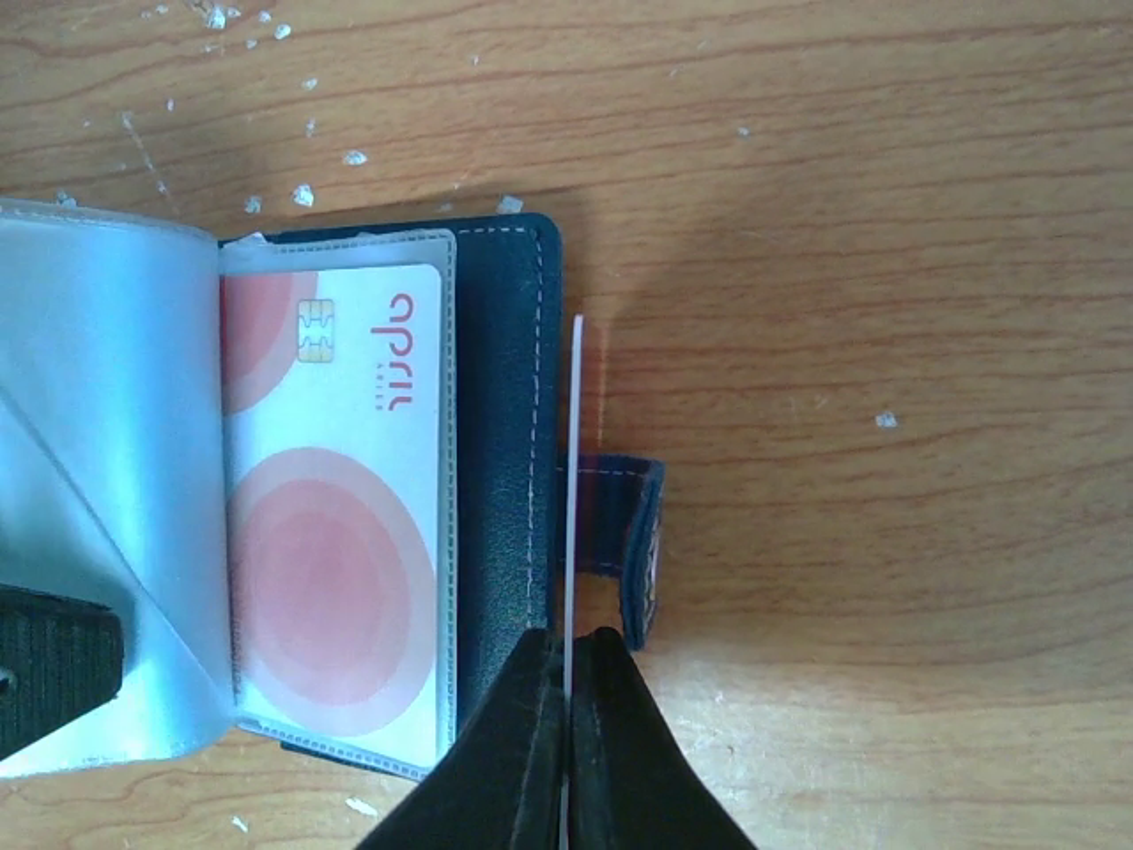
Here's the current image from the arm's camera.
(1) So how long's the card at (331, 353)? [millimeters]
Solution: I make the card at (331, 353) about 87 millimeters.
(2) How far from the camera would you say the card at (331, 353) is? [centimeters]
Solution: That's 12.2 centimeters.
